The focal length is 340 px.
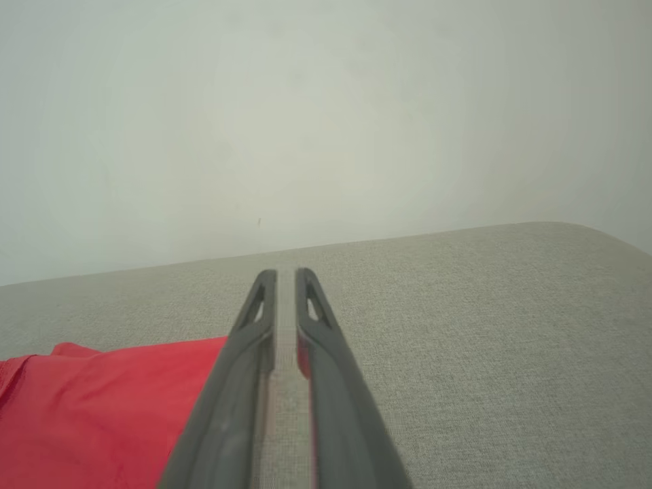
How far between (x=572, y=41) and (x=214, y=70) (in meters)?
0.552

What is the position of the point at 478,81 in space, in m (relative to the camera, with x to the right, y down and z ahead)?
(0.237, -0.254, 0.553)

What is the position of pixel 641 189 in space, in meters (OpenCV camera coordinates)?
(0.547, -0.094, 0.606)

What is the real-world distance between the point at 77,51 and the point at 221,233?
382 millimetres

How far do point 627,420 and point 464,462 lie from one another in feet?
0.340

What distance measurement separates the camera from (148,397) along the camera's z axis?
207 millimetres

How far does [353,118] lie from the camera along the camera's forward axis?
1.875ft

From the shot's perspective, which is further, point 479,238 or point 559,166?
point 559,166

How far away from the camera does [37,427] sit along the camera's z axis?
19.1 cm

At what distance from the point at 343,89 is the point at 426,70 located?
130mm

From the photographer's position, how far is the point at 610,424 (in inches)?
7.70

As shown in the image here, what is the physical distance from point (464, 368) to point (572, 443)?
7.2cm

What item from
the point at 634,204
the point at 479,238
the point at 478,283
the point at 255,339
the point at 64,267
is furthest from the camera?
the point at 64,267

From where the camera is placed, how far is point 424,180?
607 millimetres

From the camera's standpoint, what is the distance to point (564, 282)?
12.96 inches

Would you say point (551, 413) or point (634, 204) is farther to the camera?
point (634, 204)

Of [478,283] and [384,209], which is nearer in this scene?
[478,283]

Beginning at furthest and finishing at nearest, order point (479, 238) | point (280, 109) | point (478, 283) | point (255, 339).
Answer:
point (280, 109) > point (479, 238) > point (478, 283) > point (255, 339)

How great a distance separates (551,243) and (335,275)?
0.264m

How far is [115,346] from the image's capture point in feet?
0.979

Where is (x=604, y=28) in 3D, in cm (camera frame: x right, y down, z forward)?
(41.4, -32.2, 52.7)

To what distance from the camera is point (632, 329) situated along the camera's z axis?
263 mm

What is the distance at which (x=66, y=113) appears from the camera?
0.563 metres
